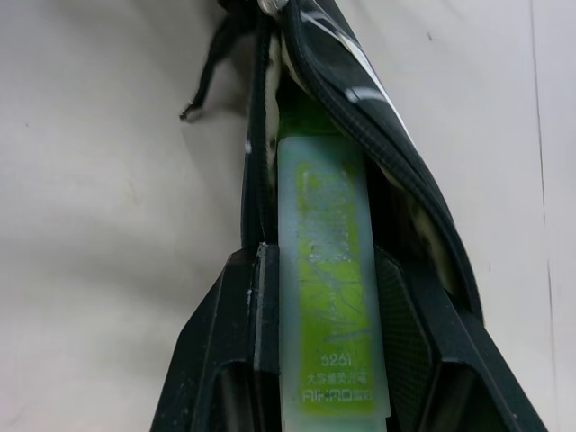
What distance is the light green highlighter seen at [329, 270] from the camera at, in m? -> About 0.081 meters.
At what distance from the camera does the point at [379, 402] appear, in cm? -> 7.3 centimeters or so.
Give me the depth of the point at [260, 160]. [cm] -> I'd say 9.3 centimeters.
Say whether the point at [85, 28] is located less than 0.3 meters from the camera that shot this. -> yes
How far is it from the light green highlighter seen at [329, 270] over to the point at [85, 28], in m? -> It's about 0.139 meters.
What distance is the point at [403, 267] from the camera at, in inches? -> Close to 2.9 inches.
